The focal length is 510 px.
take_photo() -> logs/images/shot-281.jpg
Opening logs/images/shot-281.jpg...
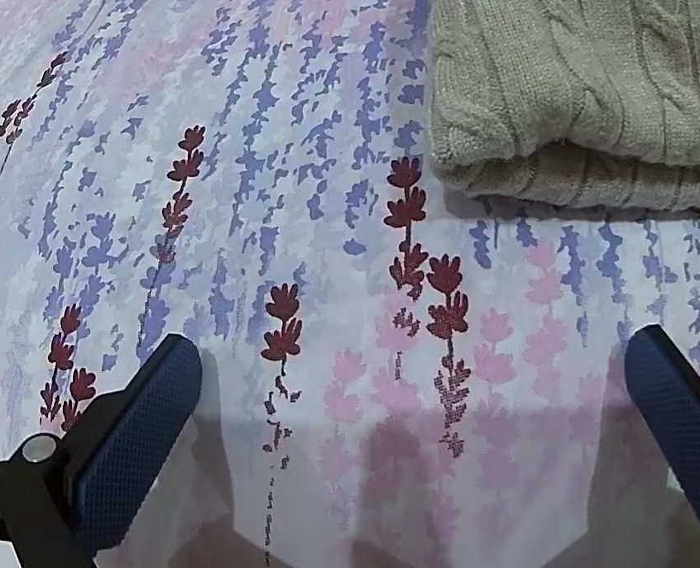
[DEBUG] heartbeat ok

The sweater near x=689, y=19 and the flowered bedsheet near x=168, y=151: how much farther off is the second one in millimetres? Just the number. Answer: 57
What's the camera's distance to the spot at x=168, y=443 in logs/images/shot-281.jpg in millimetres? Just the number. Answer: 105
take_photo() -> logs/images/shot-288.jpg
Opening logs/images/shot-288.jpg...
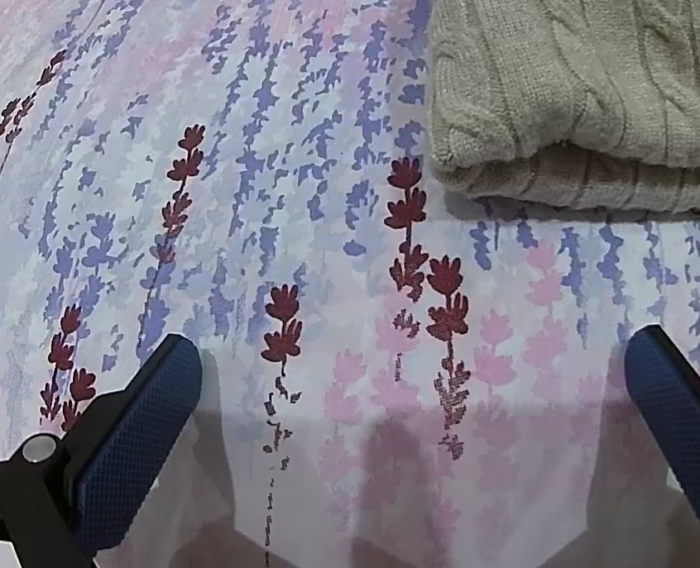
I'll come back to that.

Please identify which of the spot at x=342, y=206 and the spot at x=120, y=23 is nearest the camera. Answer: spot at x=342, y=206
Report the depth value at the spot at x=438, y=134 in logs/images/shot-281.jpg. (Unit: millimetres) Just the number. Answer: 107
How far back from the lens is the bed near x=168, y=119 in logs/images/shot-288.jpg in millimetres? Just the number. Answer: 152
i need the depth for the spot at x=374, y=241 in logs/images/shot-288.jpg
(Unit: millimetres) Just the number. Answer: 131
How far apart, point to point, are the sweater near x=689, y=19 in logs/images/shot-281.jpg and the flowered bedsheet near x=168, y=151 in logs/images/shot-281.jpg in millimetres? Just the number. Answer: 154
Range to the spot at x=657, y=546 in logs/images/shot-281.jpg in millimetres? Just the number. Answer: 97
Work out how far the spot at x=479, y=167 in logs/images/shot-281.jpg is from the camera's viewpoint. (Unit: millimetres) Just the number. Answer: 112
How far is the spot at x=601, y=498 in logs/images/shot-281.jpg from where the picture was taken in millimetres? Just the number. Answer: 104
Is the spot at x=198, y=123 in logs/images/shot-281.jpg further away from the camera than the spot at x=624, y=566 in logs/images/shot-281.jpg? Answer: yes
